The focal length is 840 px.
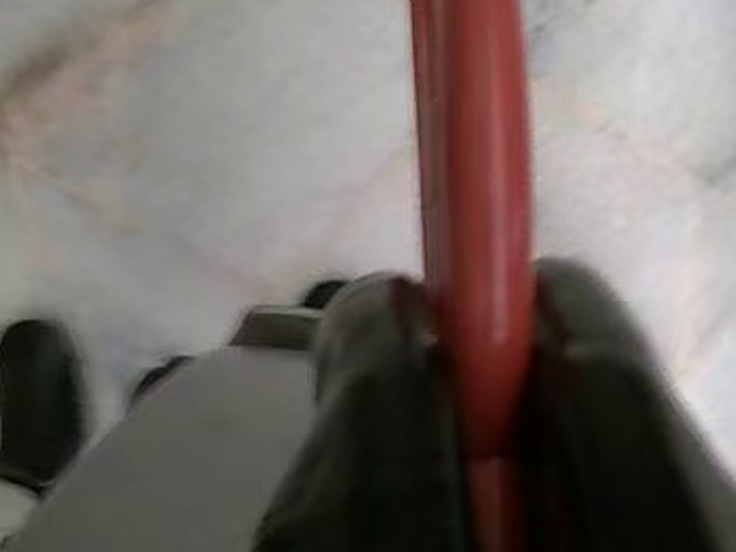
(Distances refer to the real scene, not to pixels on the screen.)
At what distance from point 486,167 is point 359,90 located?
1.751 feet

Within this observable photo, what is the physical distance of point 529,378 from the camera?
7.4cm

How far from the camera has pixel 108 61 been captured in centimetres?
60.1

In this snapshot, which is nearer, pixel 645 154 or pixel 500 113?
pixel 500 113

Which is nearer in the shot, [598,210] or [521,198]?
[521,198]

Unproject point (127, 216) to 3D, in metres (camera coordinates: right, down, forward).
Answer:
(-0.175, -0.043, 0.613)

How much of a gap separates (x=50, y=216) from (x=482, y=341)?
0.597 metres

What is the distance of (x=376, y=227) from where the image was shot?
603mm

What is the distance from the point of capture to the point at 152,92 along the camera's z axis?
60.2 cm

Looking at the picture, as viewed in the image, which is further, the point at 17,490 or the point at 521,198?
the point at 17,490

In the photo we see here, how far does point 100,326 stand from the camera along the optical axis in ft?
2.046

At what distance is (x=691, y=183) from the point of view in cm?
59.4

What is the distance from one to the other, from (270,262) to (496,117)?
0.541 m

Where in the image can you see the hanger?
(467, 150)

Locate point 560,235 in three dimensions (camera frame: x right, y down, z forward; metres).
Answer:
(0.135, -0.028, 0.596)

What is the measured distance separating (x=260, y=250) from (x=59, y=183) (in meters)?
0.155

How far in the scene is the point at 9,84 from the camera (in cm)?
60.7

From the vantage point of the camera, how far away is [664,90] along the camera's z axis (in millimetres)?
587
